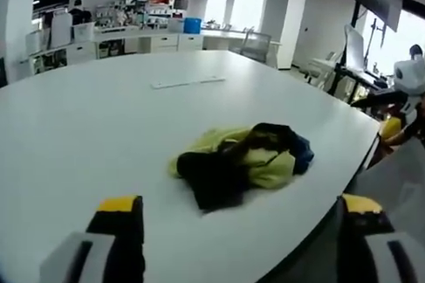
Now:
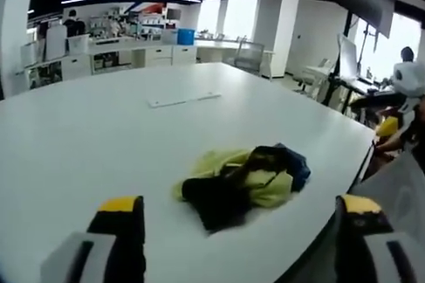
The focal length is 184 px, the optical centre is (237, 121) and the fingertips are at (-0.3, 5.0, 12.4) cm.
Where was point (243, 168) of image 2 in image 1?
[242, 144]
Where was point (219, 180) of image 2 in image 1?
[216, 156]
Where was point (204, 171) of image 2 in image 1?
[202, 146]
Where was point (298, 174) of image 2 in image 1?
[301, 156]
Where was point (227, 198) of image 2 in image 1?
[225, 177]
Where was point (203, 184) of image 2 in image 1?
[200, 160]
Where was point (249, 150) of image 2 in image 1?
[249, 127]
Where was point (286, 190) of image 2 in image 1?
[288, 172]
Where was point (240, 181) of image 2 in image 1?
[238, 157]
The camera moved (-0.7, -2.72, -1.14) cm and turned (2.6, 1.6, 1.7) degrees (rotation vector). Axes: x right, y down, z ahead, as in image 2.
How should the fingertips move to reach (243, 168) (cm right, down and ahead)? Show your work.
Same point in image 1: (242, 144)
Lens distortion: small
Corrected for the turn = (242, 144) rotated by (-2.6, -1.6, -1.7) degrees = (238, 152)
Shift in y = 152 - 168 = -16 px
Pixels from centre = 152 - 121 = 31 px
Depth = (focal length × move down - pixels from centre × move ahead) / shift = (184 × (-2.72) - 31 × (-1.14)) / (-16) = (-500.48 - (-35.34)) / (-16) = -465.14 / (-16) = 29.1 cm
Right of the camera ≈ 1.0 cm
Down from the camera ≈ 7.6 cm
From the fingertips = (right, down, depth) - fingertips = (1.0, 7.6, 29.1) - (-0.3, 5.0, 12.4) = (1.3, 2.6, 16.7) cm
Between the fingers? no
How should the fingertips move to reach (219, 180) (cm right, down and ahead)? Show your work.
Same point in image 1: (216, 156)
Lens distortion: too large to triangulate
Depth ≈ 27.9 cm
Right of the camera ≈ -2.9 cm
Down from the camera ≈ 9.3 cm
From the fingertips = (right, down, depth) - fingertips = (-2.9, 9.3, 27.9) - (-0.3, 5.0, 12.4) = (-2.6, 4.3, 15.5) cm
Between the fingers? no
